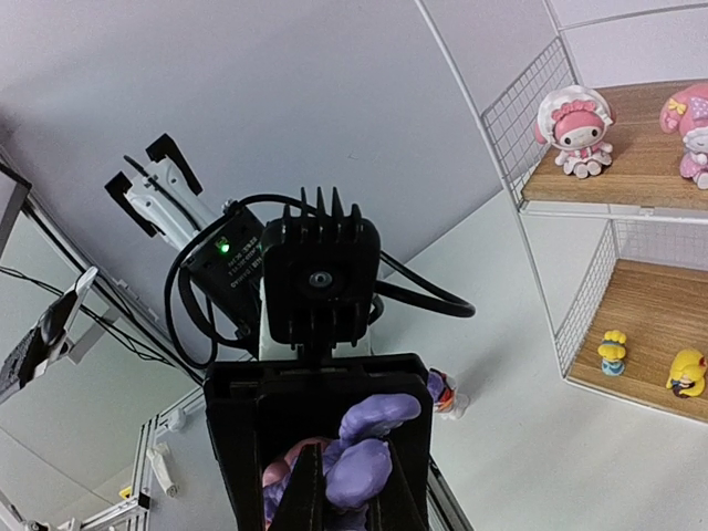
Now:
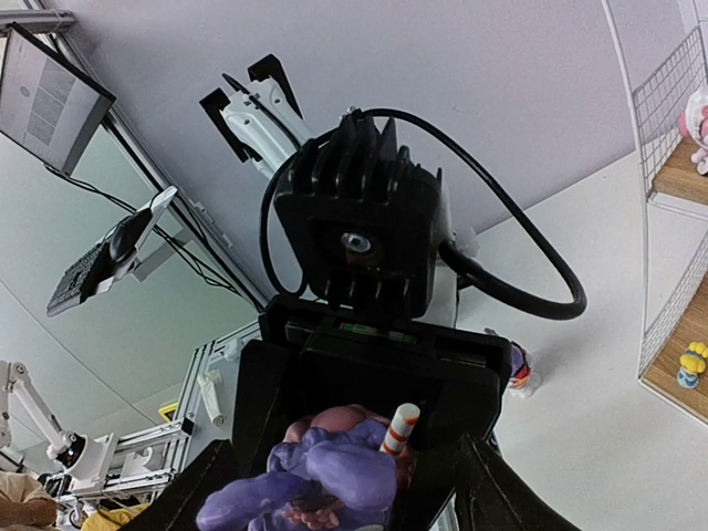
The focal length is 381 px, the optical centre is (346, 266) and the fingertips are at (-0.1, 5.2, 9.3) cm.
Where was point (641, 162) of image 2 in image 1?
[503, 177]
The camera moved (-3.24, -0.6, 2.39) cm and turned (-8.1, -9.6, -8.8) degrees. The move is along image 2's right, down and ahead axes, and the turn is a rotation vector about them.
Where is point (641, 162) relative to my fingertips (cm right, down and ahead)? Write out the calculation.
In image 1: (503, 177)
Lens distortion: too large to triangulate
Estimated depth ≈ 18.5 cm
Right of the camera ≈ 18.7 cm
Down from the camera ≈ -6.6 cm
From the fingertips = (right, down, depth) - fingertips = (18.7, -6.6, 18.5) - (-0.1, 5.2, 9.3) = (18.8, -11.8, 9.2) cm
Is that point where the fingertips would close? no
